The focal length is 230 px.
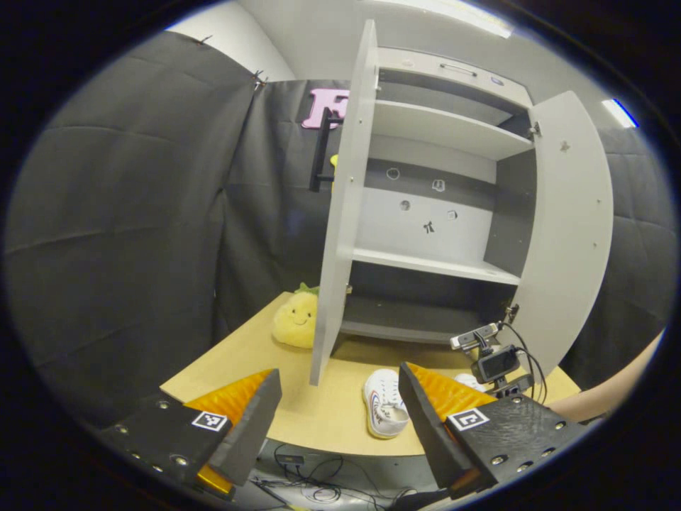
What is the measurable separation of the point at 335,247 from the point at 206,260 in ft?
2.930

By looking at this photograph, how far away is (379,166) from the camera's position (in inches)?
27.18

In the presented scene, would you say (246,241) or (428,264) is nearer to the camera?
(428,264)

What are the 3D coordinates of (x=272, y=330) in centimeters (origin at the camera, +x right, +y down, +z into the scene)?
(-20.1, 25.2, 61.8)

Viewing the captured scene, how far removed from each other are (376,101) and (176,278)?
1026 mm

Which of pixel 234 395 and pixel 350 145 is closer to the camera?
pixel 234 395

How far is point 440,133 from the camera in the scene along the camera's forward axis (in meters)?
0.554

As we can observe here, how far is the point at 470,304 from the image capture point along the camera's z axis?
733 mm

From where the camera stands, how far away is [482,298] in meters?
0.649

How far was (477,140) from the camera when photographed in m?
0.519

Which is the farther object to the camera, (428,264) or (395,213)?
(395,213)

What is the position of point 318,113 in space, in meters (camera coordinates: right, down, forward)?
(-0.097, -0.728, 0.836)

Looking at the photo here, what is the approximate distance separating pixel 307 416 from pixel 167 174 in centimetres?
100.0

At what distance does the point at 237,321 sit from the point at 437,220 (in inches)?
42.24

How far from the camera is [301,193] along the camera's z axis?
35.69 inches

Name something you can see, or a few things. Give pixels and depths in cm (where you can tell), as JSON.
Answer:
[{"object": "forearm", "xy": [609, 393]}, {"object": "yellow plush toy", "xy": [296, 319], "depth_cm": 59.6}, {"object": "grey shoe cabinet", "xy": [432, 263], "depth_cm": 52.2}, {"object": "wooden table", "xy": [312, 419], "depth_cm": 32.8}]

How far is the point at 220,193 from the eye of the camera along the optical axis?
0.919 meters

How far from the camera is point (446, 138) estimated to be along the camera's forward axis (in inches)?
22.61
